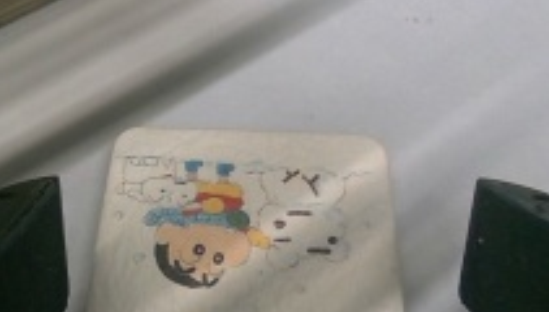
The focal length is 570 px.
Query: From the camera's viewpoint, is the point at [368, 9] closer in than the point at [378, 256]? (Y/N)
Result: N
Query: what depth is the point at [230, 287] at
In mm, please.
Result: 103 mm
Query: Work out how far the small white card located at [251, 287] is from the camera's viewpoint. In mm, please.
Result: 103 mm
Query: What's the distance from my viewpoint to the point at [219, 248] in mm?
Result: 107 mm
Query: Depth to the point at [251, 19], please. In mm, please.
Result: 145 mm
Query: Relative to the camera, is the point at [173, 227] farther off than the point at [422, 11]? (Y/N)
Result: N
